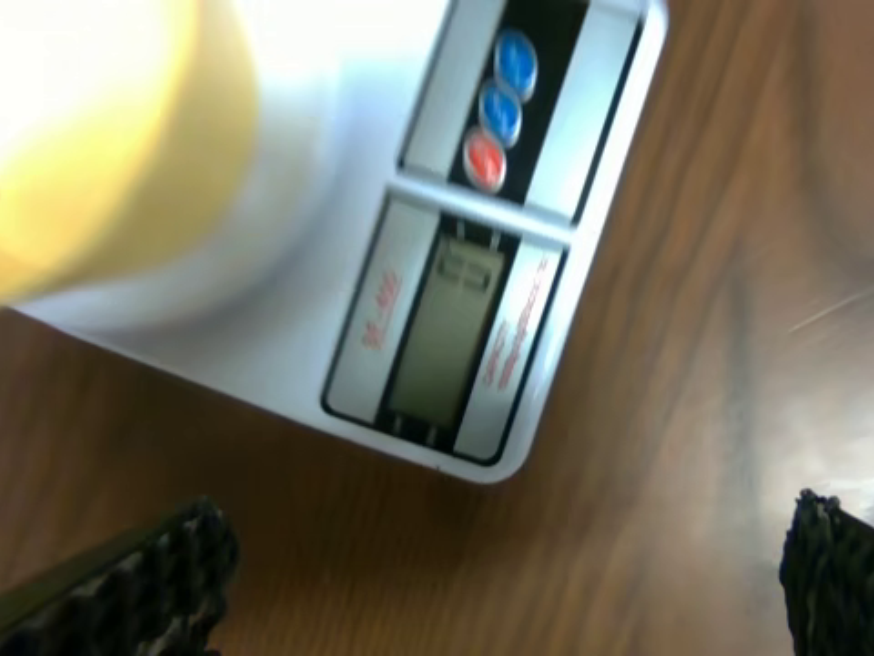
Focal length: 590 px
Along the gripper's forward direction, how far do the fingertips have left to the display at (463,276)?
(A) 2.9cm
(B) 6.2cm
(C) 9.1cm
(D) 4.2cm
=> C
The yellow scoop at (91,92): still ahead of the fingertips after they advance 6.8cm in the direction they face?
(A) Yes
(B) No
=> A
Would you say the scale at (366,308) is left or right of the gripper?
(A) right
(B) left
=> B
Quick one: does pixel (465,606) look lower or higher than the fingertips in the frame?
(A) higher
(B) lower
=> B
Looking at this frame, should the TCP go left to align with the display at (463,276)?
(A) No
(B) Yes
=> B
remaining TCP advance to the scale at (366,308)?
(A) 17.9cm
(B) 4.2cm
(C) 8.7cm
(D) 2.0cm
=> C
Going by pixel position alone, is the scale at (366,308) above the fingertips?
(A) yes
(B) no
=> A
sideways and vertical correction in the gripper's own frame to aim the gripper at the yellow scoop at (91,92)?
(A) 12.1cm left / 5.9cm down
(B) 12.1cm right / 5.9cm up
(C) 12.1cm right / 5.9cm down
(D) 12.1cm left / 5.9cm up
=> D
